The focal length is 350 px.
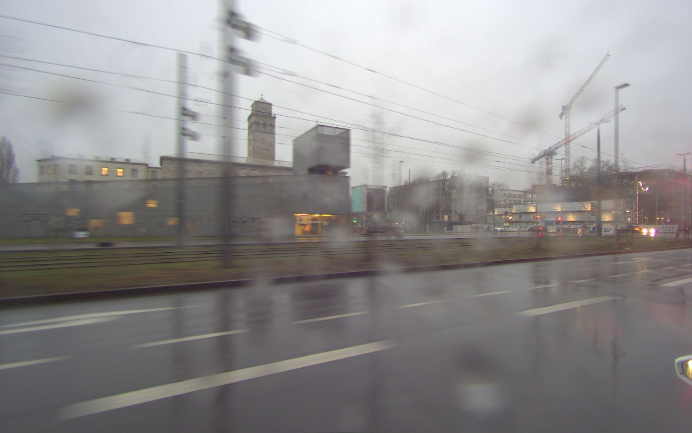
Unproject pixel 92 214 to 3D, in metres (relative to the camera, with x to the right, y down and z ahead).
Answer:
(-24.24, -0.39, 33.60)

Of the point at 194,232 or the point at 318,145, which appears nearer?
the point at 194,232

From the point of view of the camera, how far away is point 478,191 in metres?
31.9

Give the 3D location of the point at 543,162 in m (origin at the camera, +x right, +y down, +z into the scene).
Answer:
(9.34, -2.59, 17.00)

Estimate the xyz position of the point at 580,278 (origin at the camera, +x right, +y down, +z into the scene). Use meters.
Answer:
(6.16, 1.50, 9.44)

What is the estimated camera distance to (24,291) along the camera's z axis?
624 cm

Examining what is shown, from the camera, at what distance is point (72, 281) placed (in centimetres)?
719

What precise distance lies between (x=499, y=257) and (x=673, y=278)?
4.77 meters

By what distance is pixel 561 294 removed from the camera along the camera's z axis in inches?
277

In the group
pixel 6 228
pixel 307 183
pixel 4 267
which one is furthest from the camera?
pixel 307 183

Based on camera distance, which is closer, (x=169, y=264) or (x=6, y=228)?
(x=169, y=264)

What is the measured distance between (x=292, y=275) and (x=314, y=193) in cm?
3627

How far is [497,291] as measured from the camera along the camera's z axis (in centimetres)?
751

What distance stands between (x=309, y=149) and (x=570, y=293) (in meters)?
41.8

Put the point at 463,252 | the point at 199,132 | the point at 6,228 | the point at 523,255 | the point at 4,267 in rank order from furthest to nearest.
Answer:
the point at 6,228, the point at 199,132, the point at 463,252, the point at 523,255, the point at 4,267

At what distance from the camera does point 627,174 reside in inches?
890

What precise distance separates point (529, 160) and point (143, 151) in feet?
95.8

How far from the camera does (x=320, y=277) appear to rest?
876 cm

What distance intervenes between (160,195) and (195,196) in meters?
3.31

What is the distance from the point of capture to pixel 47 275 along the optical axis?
8.04m

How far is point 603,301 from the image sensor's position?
7070mm

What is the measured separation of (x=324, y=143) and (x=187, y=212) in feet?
59.3
